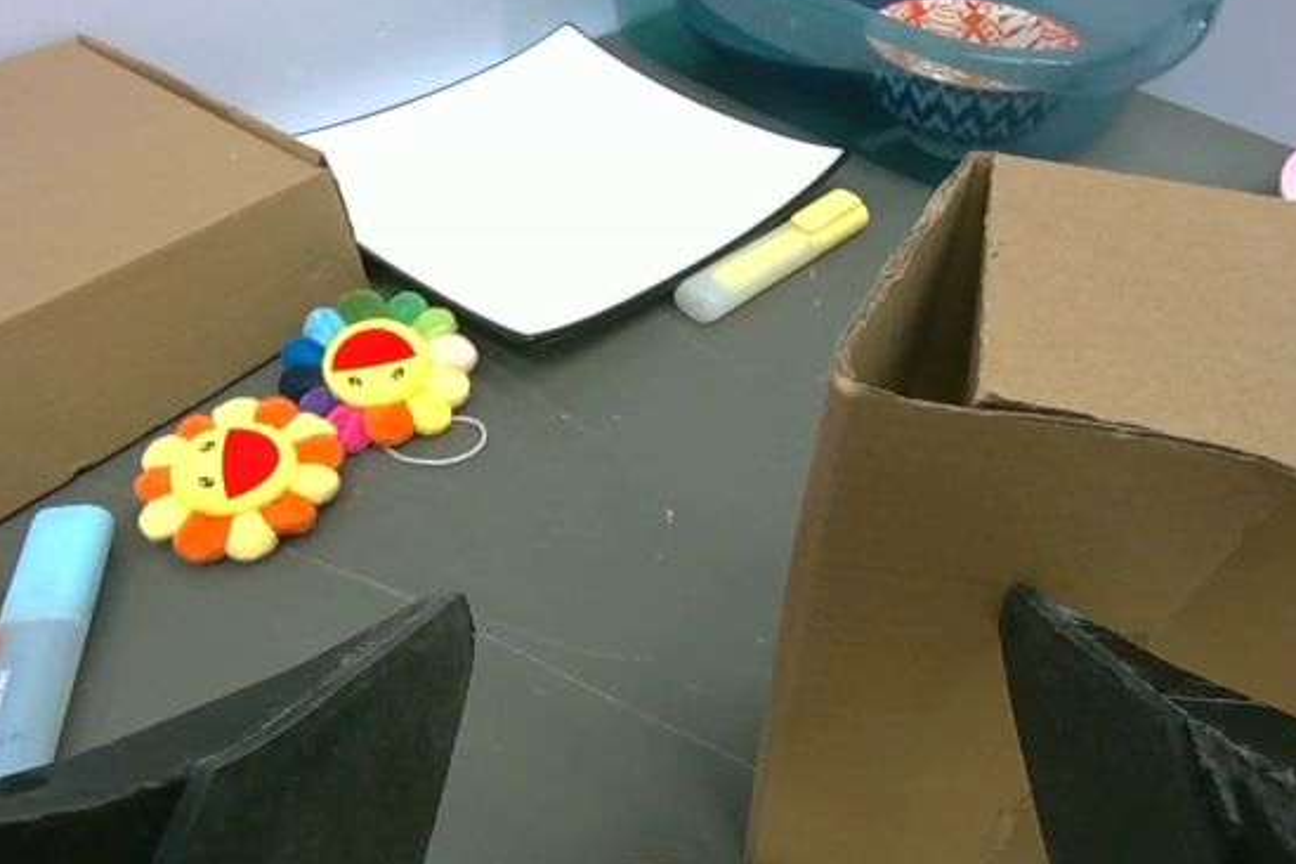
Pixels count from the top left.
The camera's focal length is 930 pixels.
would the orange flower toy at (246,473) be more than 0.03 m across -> Yep
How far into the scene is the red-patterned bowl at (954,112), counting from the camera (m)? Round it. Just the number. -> 0.46
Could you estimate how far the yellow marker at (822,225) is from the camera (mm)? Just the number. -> 439
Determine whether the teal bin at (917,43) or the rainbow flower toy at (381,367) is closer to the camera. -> rainbow flower toy
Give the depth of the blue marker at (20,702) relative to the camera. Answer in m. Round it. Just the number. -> 0.25
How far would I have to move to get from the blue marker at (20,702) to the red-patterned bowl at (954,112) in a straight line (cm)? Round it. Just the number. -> 45
